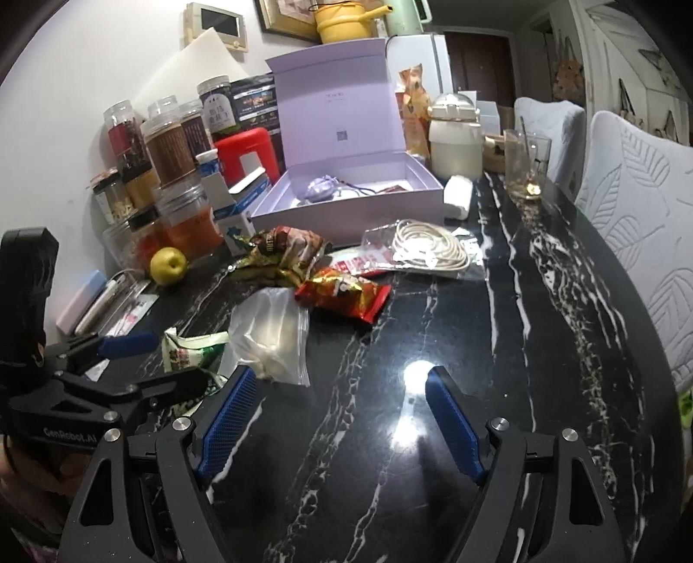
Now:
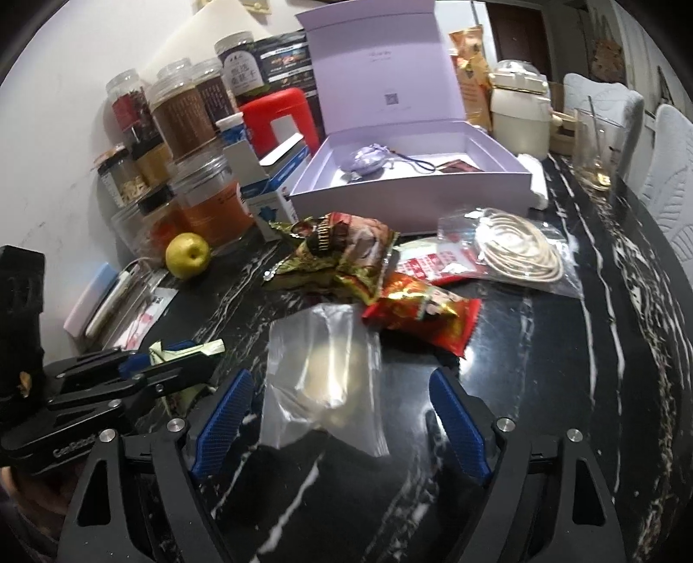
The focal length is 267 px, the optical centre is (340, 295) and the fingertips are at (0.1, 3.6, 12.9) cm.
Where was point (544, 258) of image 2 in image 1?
[451, 253]
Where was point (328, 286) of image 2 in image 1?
[273, 278]
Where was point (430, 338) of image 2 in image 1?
[347, 312]
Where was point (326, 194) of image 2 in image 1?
[279, 215]
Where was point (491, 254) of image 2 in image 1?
[403, 253]
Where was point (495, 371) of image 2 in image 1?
[400, 334]
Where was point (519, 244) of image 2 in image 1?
[429, 244]
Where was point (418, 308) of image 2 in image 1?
[334, 287]
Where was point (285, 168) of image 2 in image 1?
[249, 195]
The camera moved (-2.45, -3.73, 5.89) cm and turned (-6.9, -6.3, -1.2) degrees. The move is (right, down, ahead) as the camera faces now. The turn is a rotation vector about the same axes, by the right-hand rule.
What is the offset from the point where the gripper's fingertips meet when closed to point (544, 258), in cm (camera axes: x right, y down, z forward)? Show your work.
Same point in image 1: (451, 253)
Lens distortion: too large to triangulate
Depth ≈ 16.1 cm
Right of the camera ≈ 15.7 cm
Down from the camera ≈ -2.9 cm
From the fingertips = (right, down, depth) - fingertips = (15.7, -2.9, 16.1) - (0.1, 3.6, 12.9) = (15.6, -6.5, 3.2) cm
Between the fingers? no
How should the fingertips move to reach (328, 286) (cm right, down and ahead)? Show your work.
Same point in image 1: (273, 278)
Lens distortion: small
Without the rotation = (273, 278) rotated by (6.9, 6.3, 1.2) degrees = (303, 245)
Parallax in y = 245 - 286 = -41 px
Pixels from centre = 245 - 295 = -50 px
Depth = (focal length * move down - pixels from centre * move ahead) / parallax = (267 * (-3.73) - (-50) * 5.89) / (-41) = (-995.91 - (-294.5)) / (-41) = -701.41 / (-41) = 17.1 cm
Right of the camera = (x - centre x) * depth / focal length = (328 - 340) * 17.1 / 267 = -0.8 cm
Down from the camera = (y - centre y) * depth / focal length = (286 - 295) * 17.1 / 267 = -0.6 cm
From the fingertips = (right, down, depth) - fingertips = (-0.8, -0.6, 17.1) - (0.1, 3.6, 12.9) = (-0.9, -4.2, 4.2) cm
Between the fingers? no
